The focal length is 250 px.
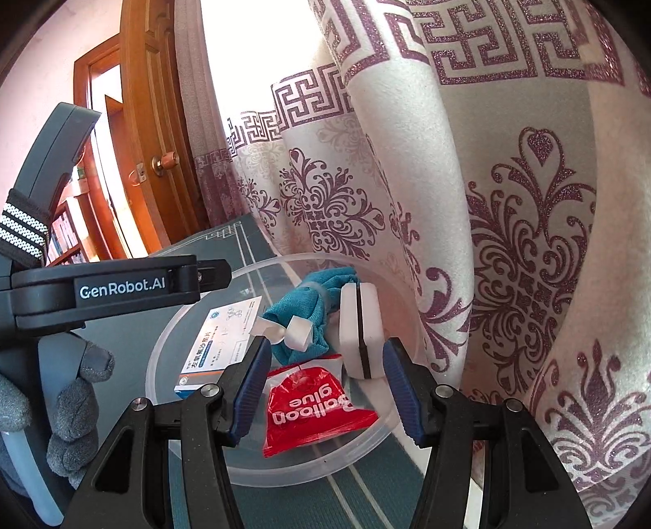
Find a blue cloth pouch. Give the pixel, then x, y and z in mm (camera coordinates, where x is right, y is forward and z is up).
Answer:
(309,309), at (-12, 175, -32)

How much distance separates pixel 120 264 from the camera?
71 millimetres

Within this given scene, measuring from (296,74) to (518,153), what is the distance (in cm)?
18.7

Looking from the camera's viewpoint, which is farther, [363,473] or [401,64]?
[363,473]

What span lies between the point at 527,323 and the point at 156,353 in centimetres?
26.4

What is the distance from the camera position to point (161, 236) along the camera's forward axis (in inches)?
24.75

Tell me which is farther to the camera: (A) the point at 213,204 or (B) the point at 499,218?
(A) the point at 213,204

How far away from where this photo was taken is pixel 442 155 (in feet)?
0.21

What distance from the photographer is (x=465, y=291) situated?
80mm

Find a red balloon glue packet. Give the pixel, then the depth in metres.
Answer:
(313, 404), 0.126 metres

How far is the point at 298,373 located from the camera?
0.15m

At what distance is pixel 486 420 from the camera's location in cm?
5.9

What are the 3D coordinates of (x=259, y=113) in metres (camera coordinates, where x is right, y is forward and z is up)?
(-0.095, 0.308, 0.219)

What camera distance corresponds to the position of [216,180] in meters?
0.87

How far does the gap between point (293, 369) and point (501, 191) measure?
15.6 centimetres

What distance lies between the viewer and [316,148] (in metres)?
0.21

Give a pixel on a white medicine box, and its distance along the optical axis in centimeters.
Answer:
(223, 338), 18.8 centimeters

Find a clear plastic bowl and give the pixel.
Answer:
[161,350]

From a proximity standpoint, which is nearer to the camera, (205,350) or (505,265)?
(505,265)

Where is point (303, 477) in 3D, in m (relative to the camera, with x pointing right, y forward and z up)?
(-0.010, 0.085, -0.098)

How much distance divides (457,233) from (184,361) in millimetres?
225

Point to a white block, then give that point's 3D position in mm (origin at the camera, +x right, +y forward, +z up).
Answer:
[360, 326], at (22, 153, -38)
